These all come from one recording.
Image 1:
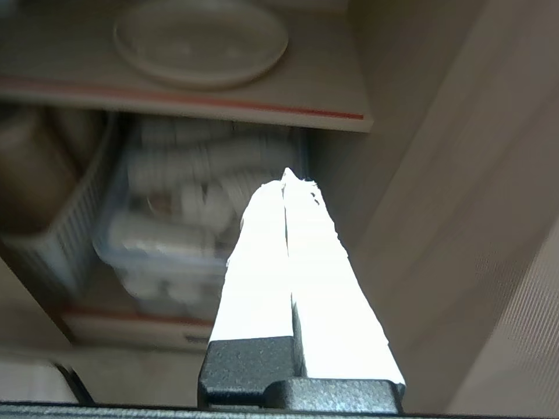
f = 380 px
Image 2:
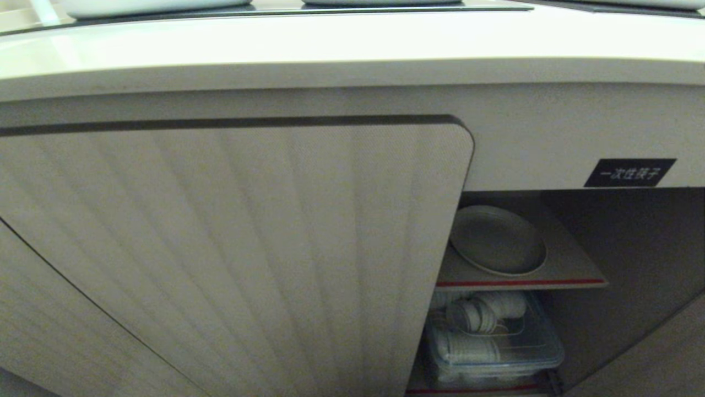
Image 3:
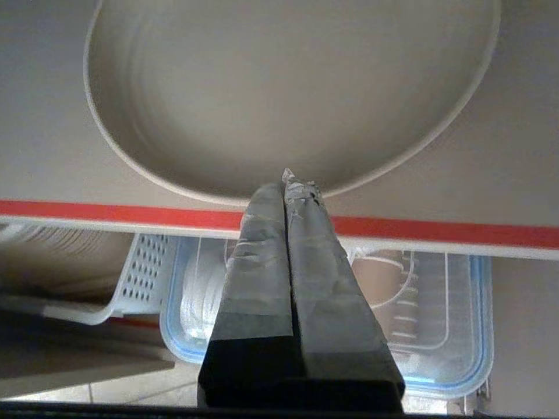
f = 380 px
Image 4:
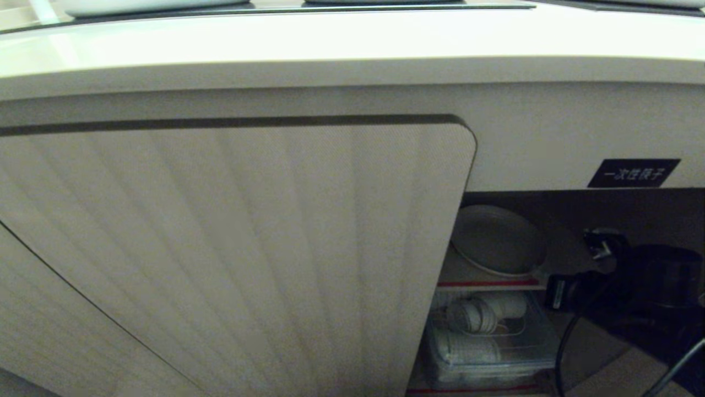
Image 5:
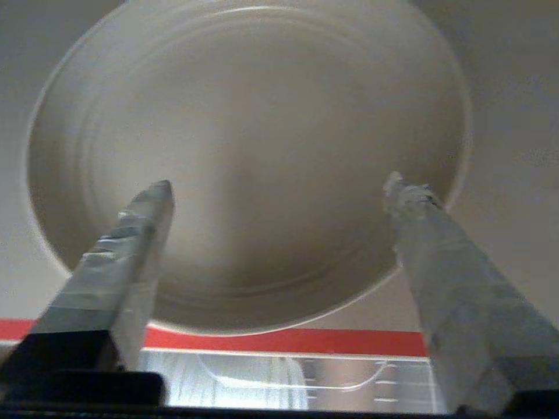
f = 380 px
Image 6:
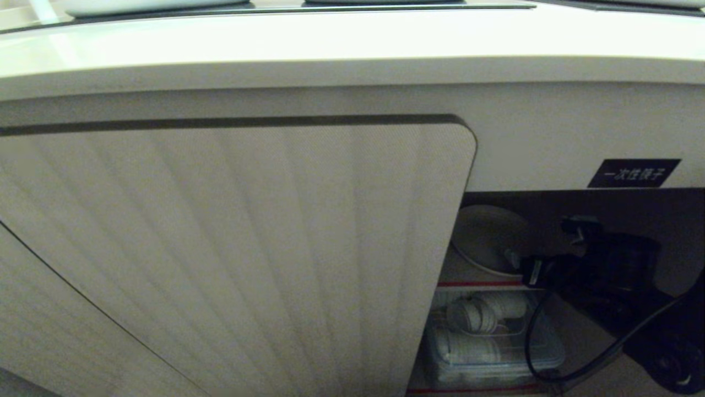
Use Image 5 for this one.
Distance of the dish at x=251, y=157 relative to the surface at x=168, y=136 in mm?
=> Around 49 mm.
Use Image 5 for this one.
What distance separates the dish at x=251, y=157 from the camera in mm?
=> Around 197 mm.
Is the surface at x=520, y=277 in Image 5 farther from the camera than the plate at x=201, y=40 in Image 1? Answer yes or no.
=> No.
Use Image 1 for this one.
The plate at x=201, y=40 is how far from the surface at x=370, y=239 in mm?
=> Around 321 mm.
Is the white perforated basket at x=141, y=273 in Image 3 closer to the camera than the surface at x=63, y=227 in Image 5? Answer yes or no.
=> No.
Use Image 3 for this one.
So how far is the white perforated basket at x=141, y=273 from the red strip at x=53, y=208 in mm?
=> Around 262 mm.
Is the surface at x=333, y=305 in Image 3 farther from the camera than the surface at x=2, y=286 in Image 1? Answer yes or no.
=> No.
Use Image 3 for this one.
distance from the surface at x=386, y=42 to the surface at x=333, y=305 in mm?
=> Around 174 mm.
